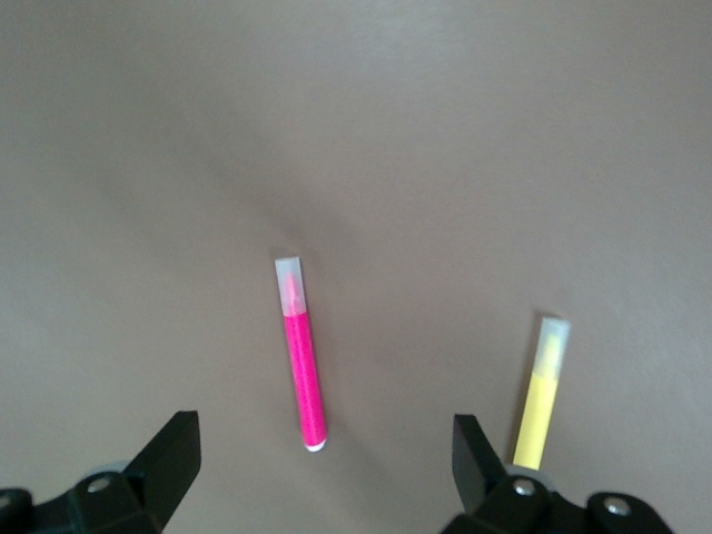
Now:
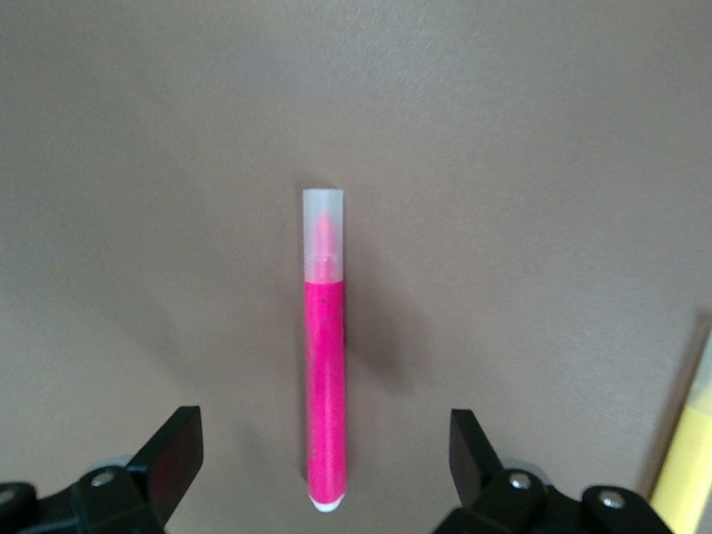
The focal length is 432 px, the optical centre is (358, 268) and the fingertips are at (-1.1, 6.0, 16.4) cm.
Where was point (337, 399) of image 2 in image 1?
[313, 383]
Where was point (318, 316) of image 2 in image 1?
[293, 334]
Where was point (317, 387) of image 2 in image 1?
[298, 376]
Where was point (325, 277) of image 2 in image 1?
[295, 311]
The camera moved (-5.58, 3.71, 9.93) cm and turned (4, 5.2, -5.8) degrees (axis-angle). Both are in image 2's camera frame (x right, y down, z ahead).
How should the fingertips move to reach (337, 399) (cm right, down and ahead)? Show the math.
Same point in image 1: (313, 383)
Lens distortion: small
With the camera's turn undone = (313, 383) rotated by (-4, -5.2, 5.8) degrees = (258, 411)
Parallax in x = 258 - 337 = -79 px
Pixels from centre = 258 - 358 = -100 px
Depth = (focal length * move right - pixels from centre * move ahead) / parallax = (432 * (-5.58) - (-100) * 9.93) / (-79) = (-2410.56 - (-993)) / (-79) = -1417.56 / (-79) = 17.9 cm
Right of the camera = (x - centre x) * depth / focal length = (337 - 358) * 17.9 / 432 = -0.9 cm
Down from the camera = (y - centre y) * depth / focal length = (399 - 268) * 17.9 / 432 = 5.4 cm
From the fingertips = (right, down, depth) - fingertips = (-0.9, 5.4, 17.9) - (-1.1, 6.0, 16.4) = (0.2, -0.6, 1.5) cm
Is that point where the fingertips would close? no
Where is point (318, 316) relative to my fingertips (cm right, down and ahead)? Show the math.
Same point in image 1: (293, 334)
Lens distortion: small
With the camera's turn undone = (293, 334) rotated by (-4, -5.2, 5.8) degrees = (243, 358)
Parallax in x = 243 - 318 = -75 px
Pixels from centre = 243 - 358 = -115 px
Depth = (focal length * move right - pixels from centre * move ahead) / parallax = (432 * (-5.58) - (-115) * 9.93) / (-75) = (-2410.56 - (-1141.95)) / (-75) = -1268.61 / (-75) = 16.9 cm
Right of the camera = (x - centre x) * depth / focal length = (318 - 358) * 16.9 / 432 = -1.6 cm
Down from the camera = (y - centre y) * depth / focal length = (316 - 268) * 16.9 / 432 = 1.9 cm
From the fingertips = (right, down, depth) - fingertips = (-1.6, 1.9, 16.9) - (-1.1, 6.0, 16.4) = (-0.5, -4.1, 0.5) cm
Is that point where the fingertips would close? no
